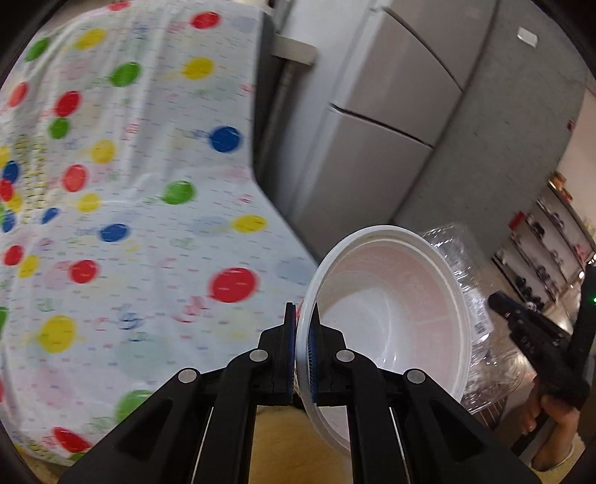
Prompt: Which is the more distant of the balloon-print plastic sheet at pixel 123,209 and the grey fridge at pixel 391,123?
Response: grey fridge

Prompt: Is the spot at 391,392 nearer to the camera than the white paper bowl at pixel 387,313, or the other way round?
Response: spot at 391,392

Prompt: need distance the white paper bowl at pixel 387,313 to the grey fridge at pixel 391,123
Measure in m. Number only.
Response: 0.527

